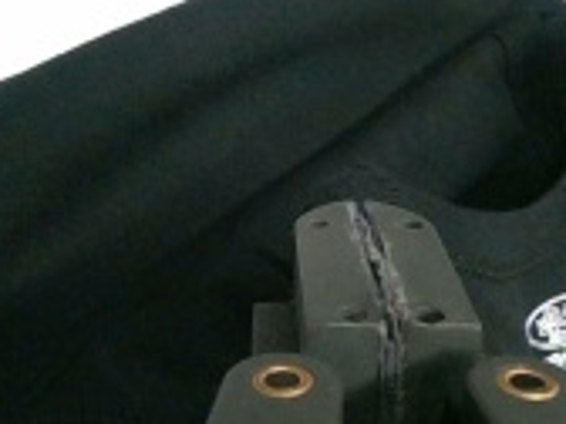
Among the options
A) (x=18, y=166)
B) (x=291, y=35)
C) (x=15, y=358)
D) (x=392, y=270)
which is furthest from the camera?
(x=291, y=35)

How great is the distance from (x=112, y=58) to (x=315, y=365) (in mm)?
140

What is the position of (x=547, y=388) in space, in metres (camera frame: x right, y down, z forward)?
(0.027, 0.018, 0.073)

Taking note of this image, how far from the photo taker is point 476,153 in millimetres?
243

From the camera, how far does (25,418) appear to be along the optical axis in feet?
0.474

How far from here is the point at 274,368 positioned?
7.7cm

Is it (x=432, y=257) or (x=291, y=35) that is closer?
(x=432, y=257)

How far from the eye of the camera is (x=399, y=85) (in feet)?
0.809

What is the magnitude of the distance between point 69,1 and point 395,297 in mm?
161

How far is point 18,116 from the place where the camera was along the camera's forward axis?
0.597ft

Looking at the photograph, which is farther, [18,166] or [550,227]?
[550,227]

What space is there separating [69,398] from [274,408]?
9.6 cm

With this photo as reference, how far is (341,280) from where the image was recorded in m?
0.095

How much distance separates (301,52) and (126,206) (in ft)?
0.288

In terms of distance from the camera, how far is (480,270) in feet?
0.641

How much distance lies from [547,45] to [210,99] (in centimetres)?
13.9

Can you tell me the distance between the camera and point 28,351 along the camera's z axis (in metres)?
0.155

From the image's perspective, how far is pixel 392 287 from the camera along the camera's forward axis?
0.310 feet

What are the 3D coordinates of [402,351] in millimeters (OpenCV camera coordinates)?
(14, 16, 85)

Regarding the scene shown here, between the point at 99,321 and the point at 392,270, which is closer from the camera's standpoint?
the point at 392,270

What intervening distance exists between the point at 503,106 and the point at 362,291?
18.4 cm

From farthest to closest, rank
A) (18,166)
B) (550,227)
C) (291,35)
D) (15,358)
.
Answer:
(291,35) > (550,227) > (18,166) > (15,358)

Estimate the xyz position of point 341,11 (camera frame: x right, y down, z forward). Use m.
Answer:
(0.021, -0.069, 0.253)
